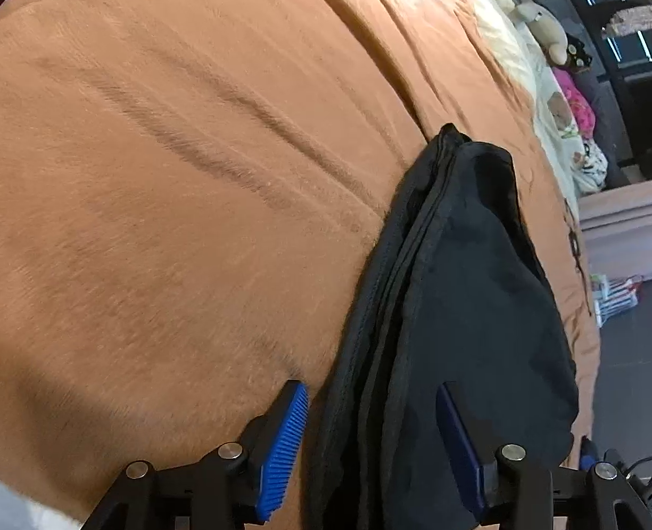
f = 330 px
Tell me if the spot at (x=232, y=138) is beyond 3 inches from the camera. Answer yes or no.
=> Yes.
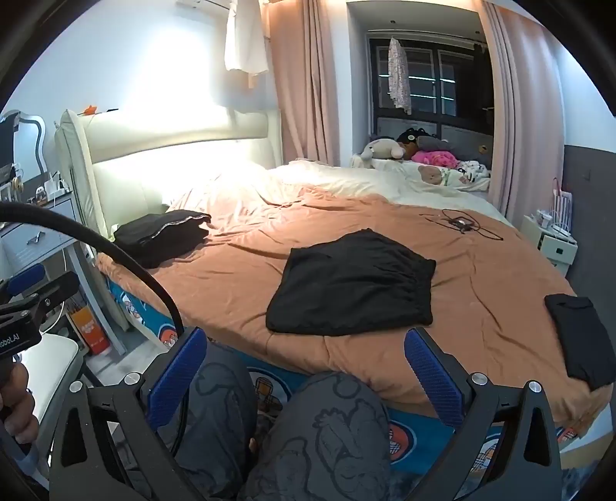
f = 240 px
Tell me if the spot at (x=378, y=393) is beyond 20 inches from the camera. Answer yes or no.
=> No.
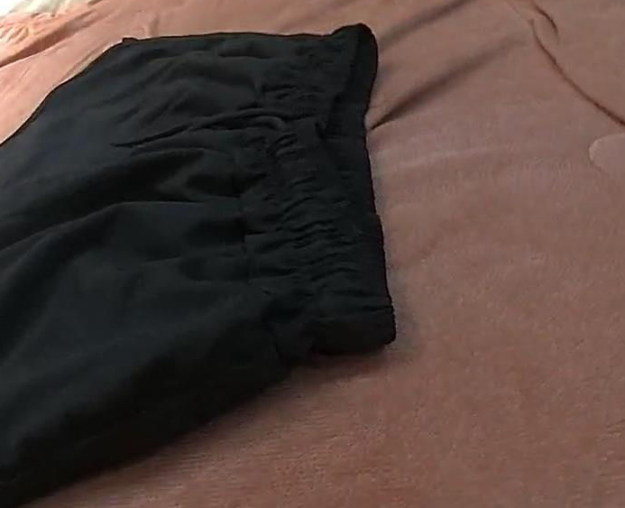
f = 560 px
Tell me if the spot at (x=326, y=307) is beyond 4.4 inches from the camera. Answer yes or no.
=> Yes.
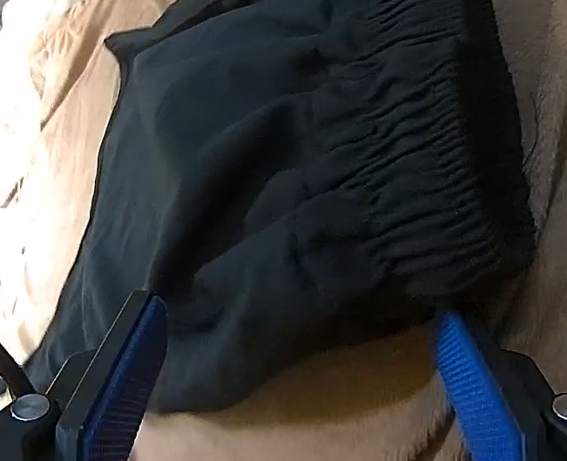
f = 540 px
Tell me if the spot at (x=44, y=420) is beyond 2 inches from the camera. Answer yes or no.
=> Yes.
